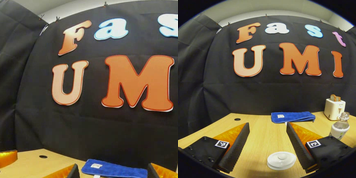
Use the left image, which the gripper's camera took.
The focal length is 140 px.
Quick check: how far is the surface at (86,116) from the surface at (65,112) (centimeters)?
16.4 cm
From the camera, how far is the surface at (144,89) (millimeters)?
596 mm
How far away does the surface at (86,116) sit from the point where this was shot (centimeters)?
72.4 cm
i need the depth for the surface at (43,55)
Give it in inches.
44.3 in
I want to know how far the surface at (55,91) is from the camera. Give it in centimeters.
88.4 cm
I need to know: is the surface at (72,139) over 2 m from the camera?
No
